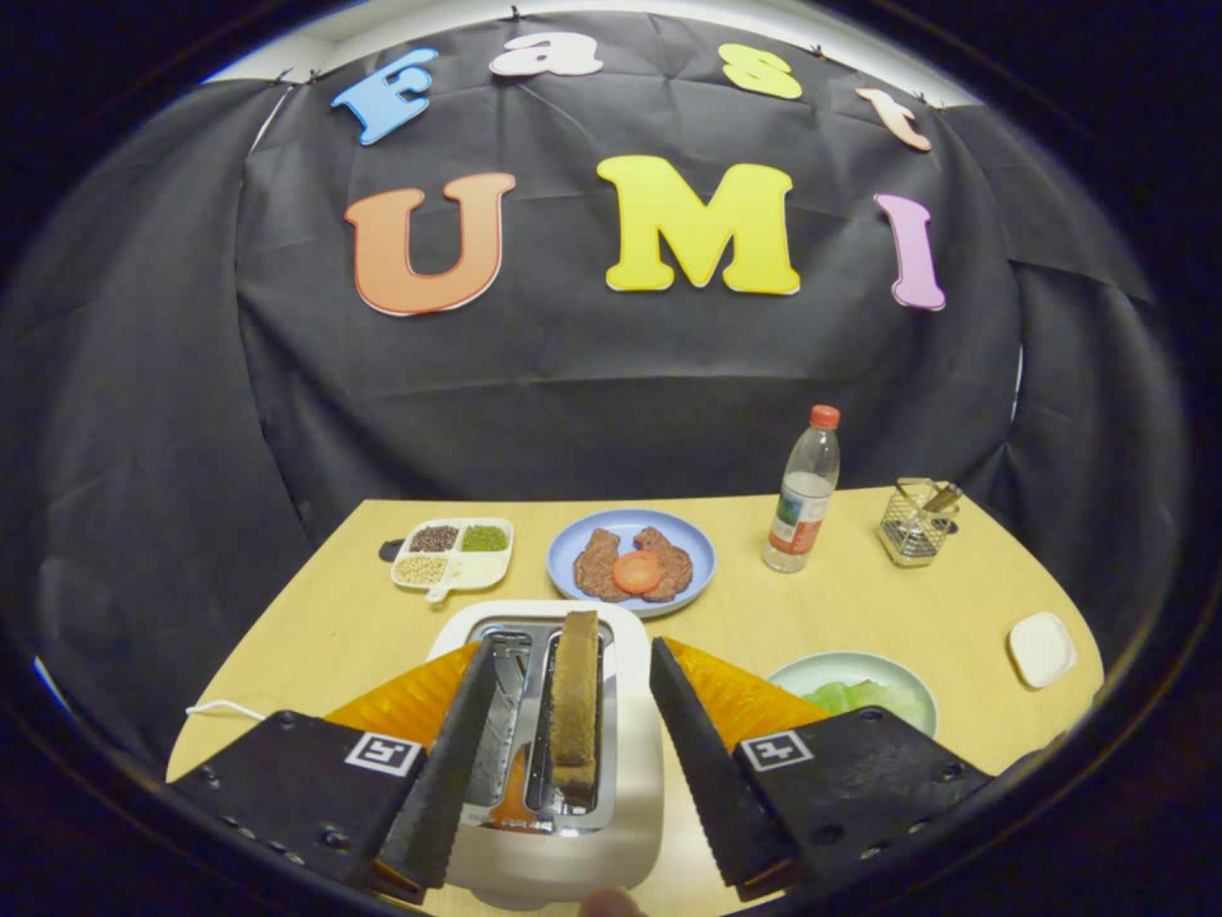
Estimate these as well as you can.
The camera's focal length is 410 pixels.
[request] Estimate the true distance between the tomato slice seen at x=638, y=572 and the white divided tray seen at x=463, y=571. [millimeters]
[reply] 221 millimeters
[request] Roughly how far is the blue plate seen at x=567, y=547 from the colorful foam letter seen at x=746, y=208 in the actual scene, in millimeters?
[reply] 733 millimeters
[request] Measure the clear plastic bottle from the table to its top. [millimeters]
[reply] 228 millimeters
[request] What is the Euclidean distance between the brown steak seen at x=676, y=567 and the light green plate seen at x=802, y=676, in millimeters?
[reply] 225 millimeters
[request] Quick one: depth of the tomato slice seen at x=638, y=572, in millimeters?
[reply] 469 millimeters
